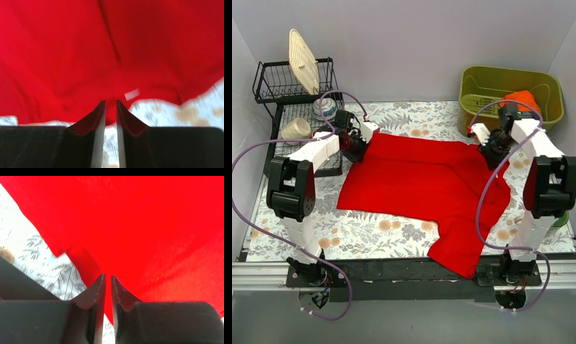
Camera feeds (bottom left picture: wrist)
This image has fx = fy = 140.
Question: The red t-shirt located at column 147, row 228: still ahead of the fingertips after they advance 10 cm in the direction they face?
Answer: no

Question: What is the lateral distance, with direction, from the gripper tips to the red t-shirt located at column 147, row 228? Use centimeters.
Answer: right 5.0 cm

